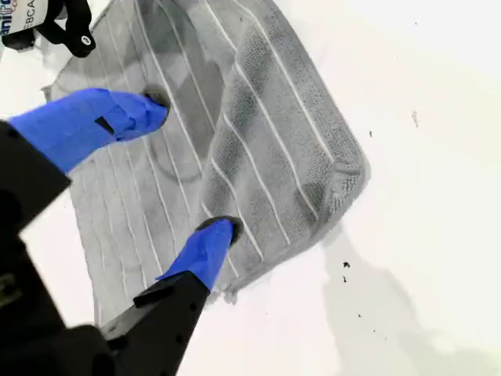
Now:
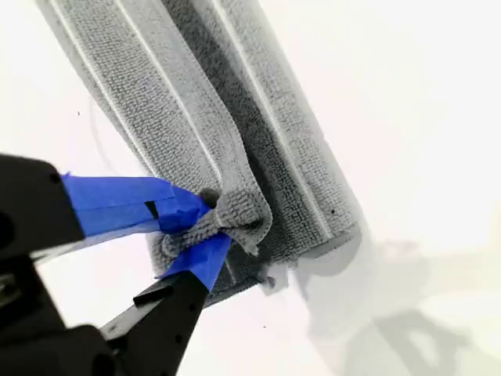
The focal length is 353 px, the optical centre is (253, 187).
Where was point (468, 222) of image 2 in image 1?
[261, 341]
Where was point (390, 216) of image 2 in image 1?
[226, 327]
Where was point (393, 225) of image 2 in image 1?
[227, 334]
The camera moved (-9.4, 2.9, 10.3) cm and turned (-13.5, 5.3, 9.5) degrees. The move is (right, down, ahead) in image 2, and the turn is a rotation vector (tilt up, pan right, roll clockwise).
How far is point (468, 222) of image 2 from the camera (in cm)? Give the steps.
Match in image 1: (261, 341)
Lens distortion: small
Corrected for the turn = (261, 341) rotated by (13.5, -5.3, -9.5) degrees = (246, 249)
Shift in x = 246 − 468 = -222 px
Pixels from centre = 246 − 253 = -7 px
Depth = (focal length × move right − pixels from centre × move ahead) / shift = (353 × (-9.4) − (-7) × 10.3) / (-222) = (-3318.2 − (-72.1)) / (-222) = -3246.1 / (-222) = 14.6 cm
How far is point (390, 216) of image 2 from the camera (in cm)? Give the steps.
Match in image 1: (226, 327)
Lens distortion: small
Corrected for the turn = (226, 327) rotated by (13.5, -5.3, -9.5) degrees = (211, 243)
Shift in x = 211 − 390 = -179 px
Pixels from centre = 211 − 253 = -42 px
Depth = (focal length × move right − pixels from centre × move ahead) / shift = (353 × (-9.4) − (-42) × 10.3) / (-179) = (-3318.2 − (-432.6)) / (-179) = -2885.6 / (-179) = 16.1 cm
